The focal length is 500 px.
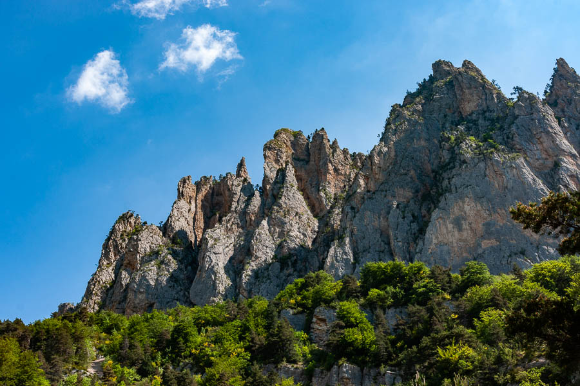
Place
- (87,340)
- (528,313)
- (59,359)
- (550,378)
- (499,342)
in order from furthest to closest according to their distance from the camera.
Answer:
(87,340)
(59,359)
(499,342)
(550,378)
(528,313)

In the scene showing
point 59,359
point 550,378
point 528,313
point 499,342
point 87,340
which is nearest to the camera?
point 528,313

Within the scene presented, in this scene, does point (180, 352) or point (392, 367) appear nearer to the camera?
point (392, 367)

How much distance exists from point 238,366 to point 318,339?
1091cm

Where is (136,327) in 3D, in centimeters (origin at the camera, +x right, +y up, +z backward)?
(-1951, -1706, -6406)

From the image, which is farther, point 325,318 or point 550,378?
point 325,318

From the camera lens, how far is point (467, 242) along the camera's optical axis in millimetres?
79500

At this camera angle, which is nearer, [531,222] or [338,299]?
[531,222]

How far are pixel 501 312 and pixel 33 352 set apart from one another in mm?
47000

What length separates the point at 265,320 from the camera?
61281 millimetres

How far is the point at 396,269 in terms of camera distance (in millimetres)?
67375

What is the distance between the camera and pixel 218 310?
6938 centimetres

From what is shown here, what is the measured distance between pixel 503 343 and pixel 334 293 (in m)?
26.0

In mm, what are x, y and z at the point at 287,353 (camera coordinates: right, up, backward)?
(-307, -17037, -53469)

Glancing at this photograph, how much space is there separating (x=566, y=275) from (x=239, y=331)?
36.6 metres

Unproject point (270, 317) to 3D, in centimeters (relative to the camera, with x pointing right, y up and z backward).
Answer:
(-229, -1504, -6084)

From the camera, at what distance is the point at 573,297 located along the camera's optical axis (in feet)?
91.6

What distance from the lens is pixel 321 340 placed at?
191ft

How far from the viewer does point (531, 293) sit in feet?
151

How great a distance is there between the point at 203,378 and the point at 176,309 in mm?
27808

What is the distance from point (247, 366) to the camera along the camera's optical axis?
52.7m

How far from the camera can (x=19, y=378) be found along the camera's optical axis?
1796 inches

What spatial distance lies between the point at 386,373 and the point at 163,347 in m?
26.7
